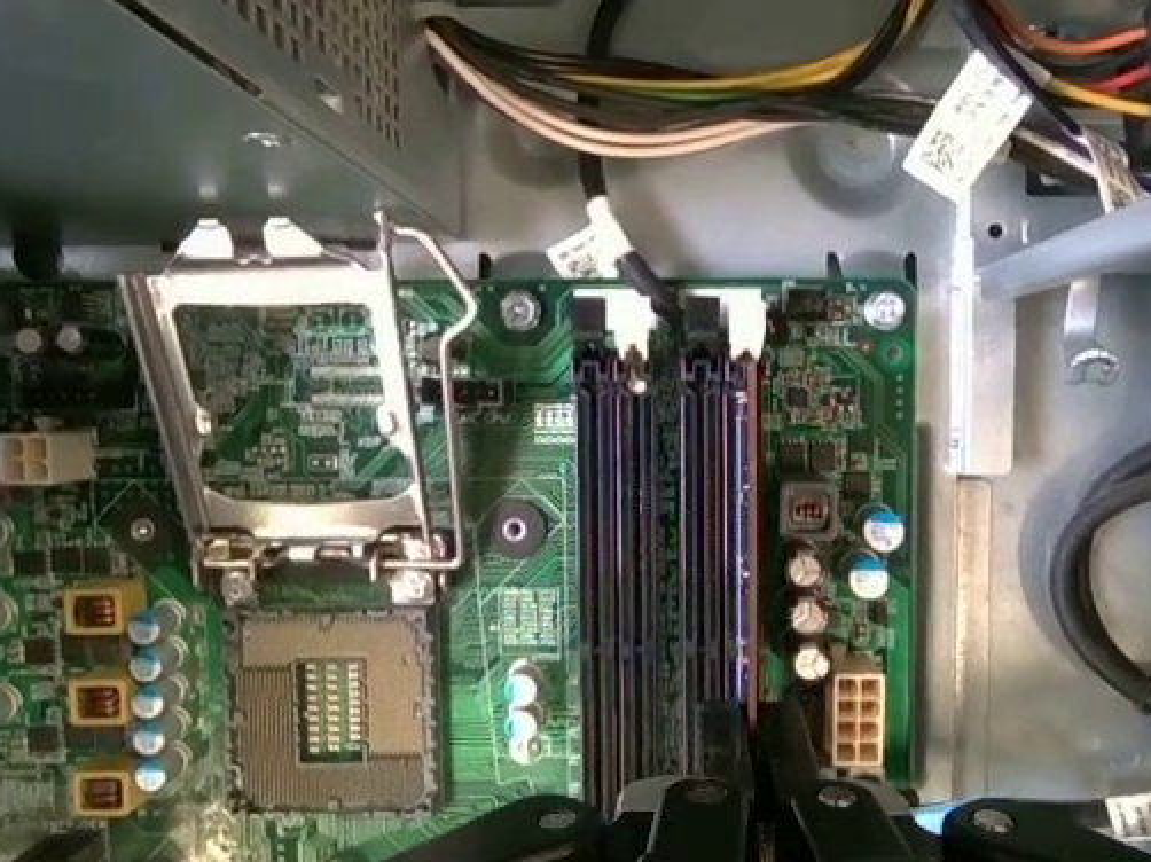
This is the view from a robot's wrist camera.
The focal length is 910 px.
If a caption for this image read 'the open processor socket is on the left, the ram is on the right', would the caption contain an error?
no
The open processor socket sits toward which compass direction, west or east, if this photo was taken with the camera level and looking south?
east
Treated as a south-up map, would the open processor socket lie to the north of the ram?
yes
